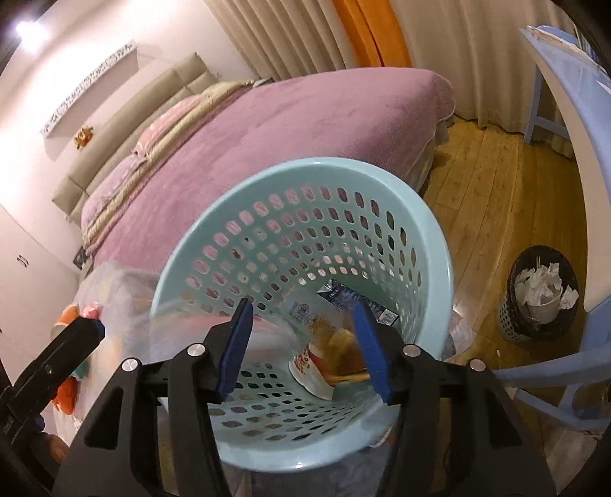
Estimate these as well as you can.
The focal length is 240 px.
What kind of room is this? It is a bedroom with a wooden floor and a large bed.
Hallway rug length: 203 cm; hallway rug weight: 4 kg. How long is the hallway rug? 203 cm
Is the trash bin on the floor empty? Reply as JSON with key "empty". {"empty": false}
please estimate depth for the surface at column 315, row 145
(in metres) 0.57
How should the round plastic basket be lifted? Grip it firmly by the rim and keep it level so the contents don't spill out.
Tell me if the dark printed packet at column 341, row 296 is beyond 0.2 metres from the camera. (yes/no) Yes
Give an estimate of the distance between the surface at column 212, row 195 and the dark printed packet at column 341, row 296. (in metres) 0.51
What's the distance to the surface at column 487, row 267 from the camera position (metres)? 0.67
